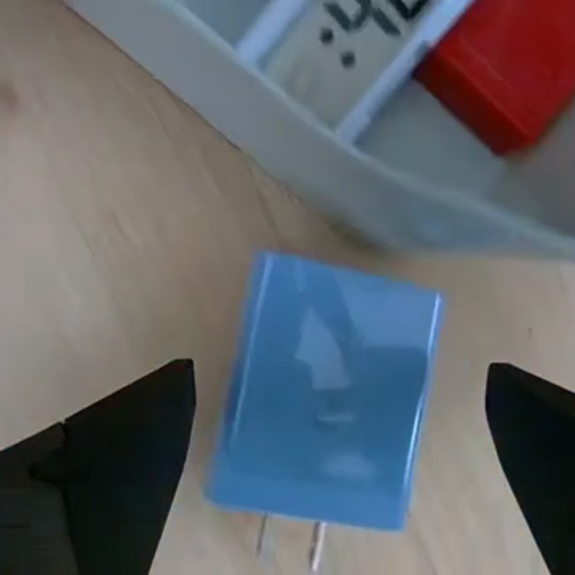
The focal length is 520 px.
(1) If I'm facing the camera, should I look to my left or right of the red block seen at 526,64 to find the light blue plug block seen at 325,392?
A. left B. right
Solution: B. right
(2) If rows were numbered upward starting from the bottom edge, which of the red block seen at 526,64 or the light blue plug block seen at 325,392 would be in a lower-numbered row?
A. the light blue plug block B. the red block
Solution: A. the light blue plug block
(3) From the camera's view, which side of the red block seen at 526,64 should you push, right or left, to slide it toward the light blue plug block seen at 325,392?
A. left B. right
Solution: B. right
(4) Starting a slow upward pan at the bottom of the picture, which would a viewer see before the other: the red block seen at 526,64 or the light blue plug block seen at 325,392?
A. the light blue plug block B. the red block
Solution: A. the light blue plug block
